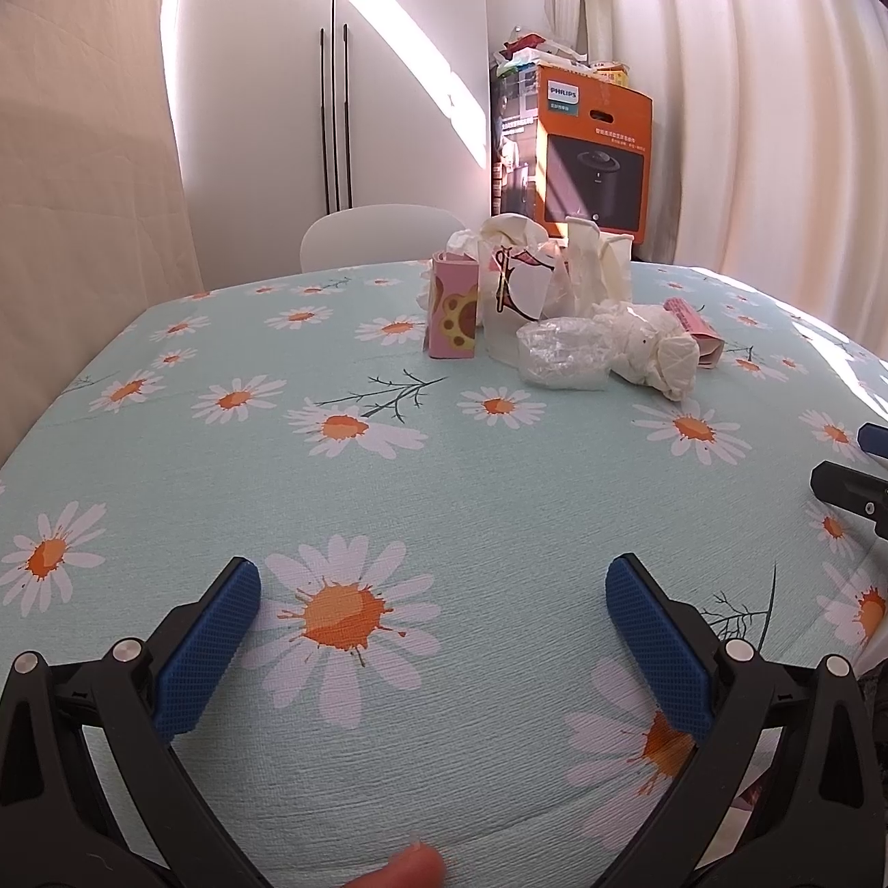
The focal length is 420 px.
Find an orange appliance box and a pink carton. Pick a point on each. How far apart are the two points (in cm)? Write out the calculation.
Orange appliance box: at (570, 134), depth ≈ 88.8 cm
Pink carton: at (452, 300), depth ≈ 23.0 cm
Offset across the image ≈ 86.5 cm
Depth offset = 88.8 - 23.0 = 65.8 cm
Total distance = sqrt(offset across the image^2 + depth offset^2) = sqrt(86.5^2 + 65.8^2) = 108.7 cm
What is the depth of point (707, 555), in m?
0.121
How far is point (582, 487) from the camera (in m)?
0.154
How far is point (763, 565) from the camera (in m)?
0.113
